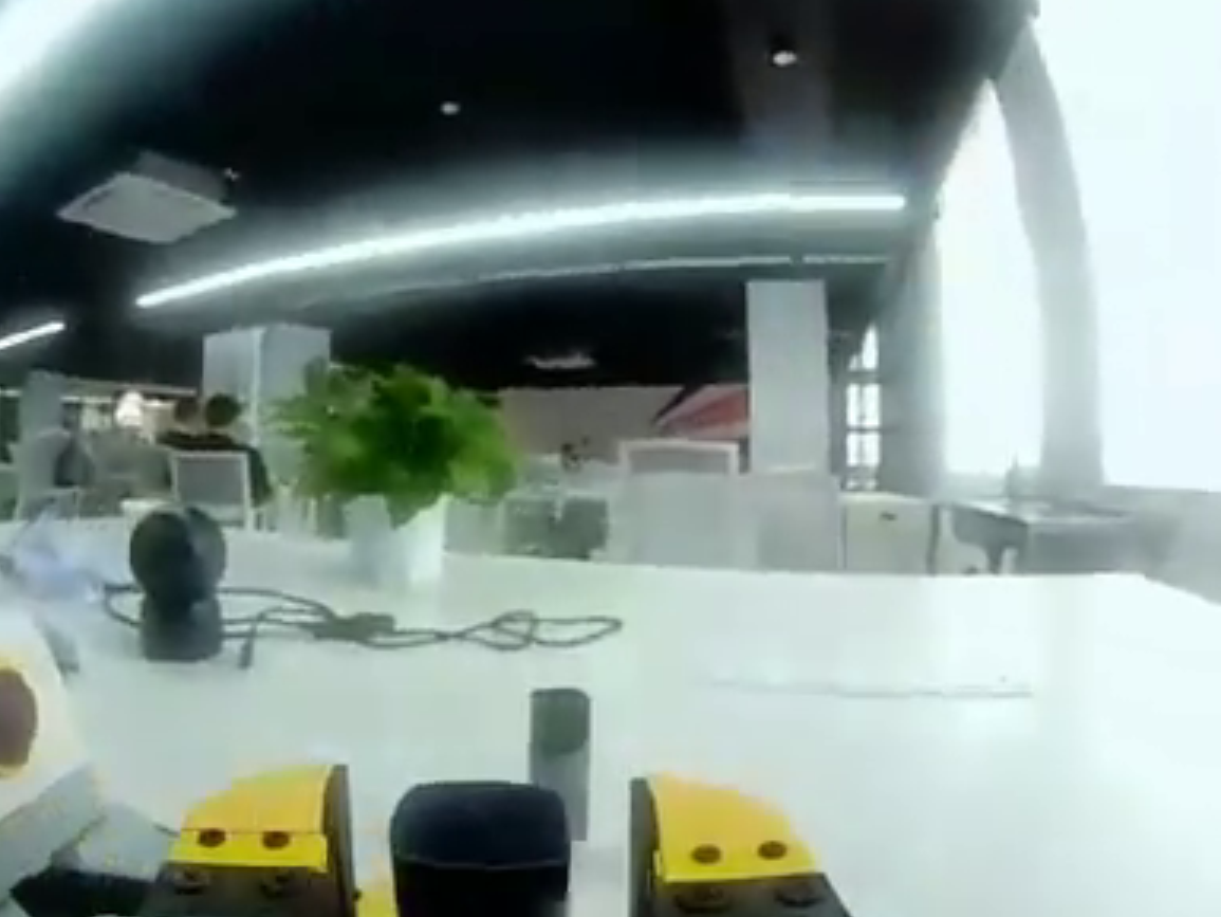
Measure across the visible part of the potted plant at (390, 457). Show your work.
True span ≈ 22.9 cm
Edge pixels: (338, 510), (456, 391)
Apparent span = √((456 - 338)² + (510 - 391)²) = 168 px
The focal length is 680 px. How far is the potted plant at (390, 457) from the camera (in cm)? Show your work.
Depth = focal length · true span / apparent span = 680 · 22.9 / 168 = 92.7 cm
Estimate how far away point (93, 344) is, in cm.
435.8
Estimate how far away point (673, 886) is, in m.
0.070
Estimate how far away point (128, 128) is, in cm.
266.9
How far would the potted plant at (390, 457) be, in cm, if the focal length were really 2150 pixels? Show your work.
Depth = focal length · true span / apparent span = 2150 · 22.9 / 168 = 293.1 cm
